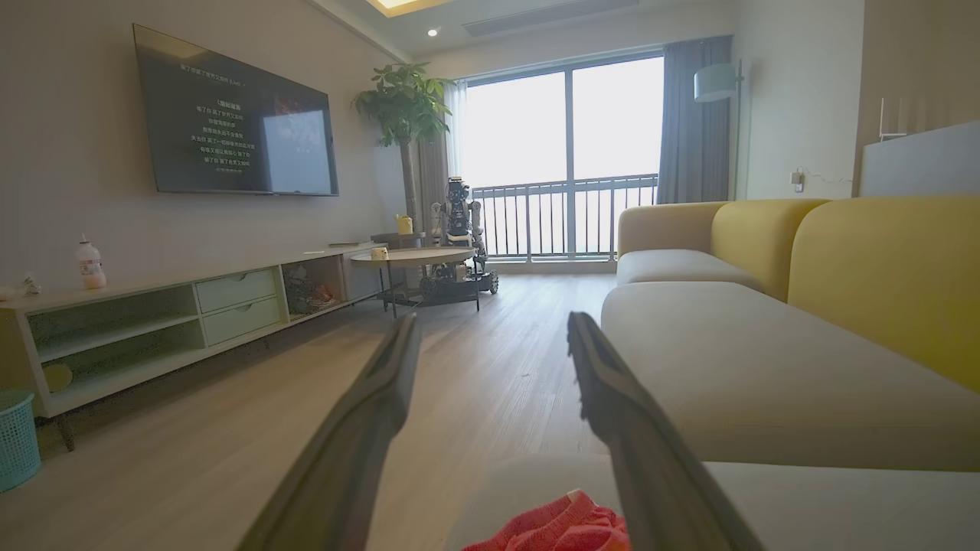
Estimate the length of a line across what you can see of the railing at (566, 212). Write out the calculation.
Physical size: about 82.5 cm
Edge pixels: (564, 182), (570, 258)
Size in pixels = sqrt((570 - 564)^2 + (258 - 182)^2) = 76 px
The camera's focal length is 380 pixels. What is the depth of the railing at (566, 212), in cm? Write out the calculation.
Depth = focal length * physical size / size in pixels = 380 * 82.5 / 76 = 412.5 cm
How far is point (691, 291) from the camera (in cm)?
139.0
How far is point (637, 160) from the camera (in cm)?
377.4
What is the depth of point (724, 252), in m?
2.260
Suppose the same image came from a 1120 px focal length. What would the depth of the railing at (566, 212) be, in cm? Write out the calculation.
Depth = focal length * physical size / size in pixels = 1120 * 82.5 / 76 = 1215.8 cm
